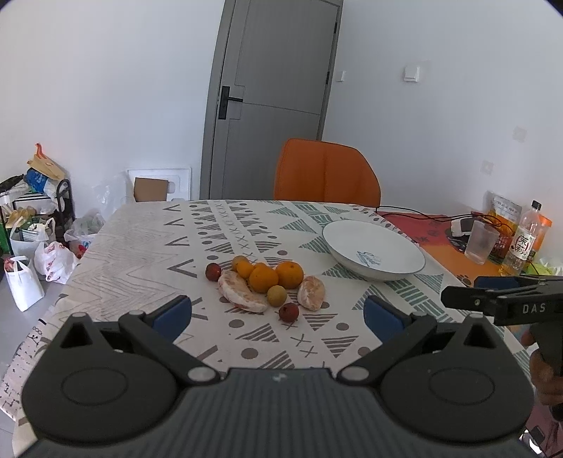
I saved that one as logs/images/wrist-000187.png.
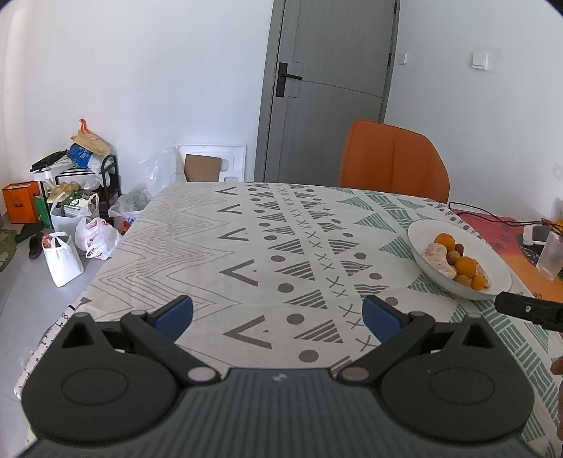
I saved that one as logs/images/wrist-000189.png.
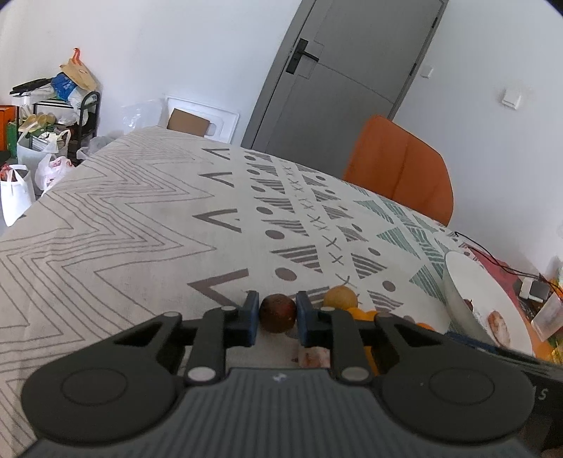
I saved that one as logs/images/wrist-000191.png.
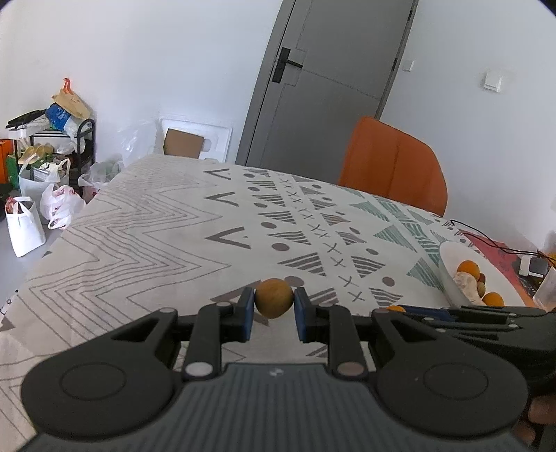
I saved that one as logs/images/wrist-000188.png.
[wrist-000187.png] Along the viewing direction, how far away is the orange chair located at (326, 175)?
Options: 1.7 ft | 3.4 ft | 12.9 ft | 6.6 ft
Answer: 3.4 ft
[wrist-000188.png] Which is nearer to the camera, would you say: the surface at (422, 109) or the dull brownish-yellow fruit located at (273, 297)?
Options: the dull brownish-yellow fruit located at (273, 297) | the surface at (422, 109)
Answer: the dull brownish-yellow fruit located at (273, 297)
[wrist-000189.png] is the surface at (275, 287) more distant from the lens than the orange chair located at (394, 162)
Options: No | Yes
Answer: No
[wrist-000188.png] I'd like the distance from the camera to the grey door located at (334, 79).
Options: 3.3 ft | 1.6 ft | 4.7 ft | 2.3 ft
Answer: 4.7 ft
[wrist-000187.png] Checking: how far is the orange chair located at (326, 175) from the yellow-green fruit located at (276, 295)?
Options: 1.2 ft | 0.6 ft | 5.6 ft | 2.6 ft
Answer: 2.6 ft
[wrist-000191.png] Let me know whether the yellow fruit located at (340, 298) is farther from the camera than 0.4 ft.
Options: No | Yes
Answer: Yes
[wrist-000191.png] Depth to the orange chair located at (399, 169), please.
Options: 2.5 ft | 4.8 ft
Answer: 2.5 ft
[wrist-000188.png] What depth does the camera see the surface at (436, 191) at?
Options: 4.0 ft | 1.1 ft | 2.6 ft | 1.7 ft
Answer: 2.6 ft
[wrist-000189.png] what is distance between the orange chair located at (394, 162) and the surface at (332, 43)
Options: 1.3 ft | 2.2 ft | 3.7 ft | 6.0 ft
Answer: 3.7 ft
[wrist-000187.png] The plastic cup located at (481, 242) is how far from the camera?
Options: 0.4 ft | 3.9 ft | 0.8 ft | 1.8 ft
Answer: 1.8 ft
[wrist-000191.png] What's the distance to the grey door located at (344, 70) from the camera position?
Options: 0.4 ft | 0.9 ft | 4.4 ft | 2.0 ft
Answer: 4.4 ft
